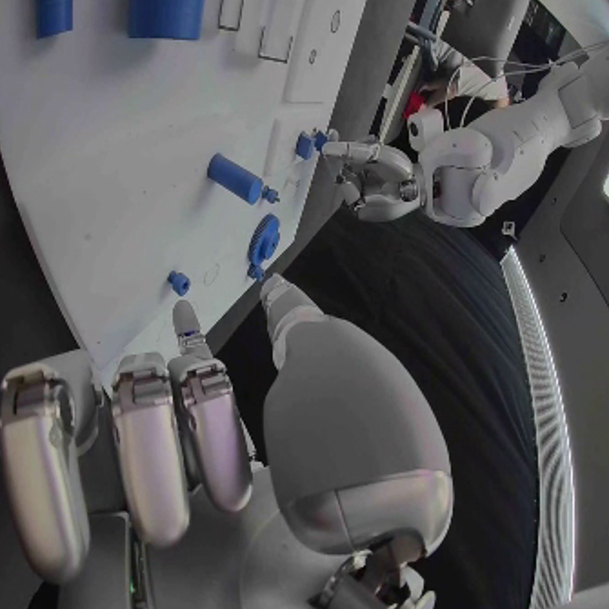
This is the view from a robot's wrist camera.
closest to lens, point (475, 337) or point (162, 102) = point (162, 102)
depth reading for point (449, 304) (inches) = 51.9
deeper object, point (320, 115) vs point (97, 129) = point (320, 115)
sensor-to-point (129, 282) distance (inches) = 5.0
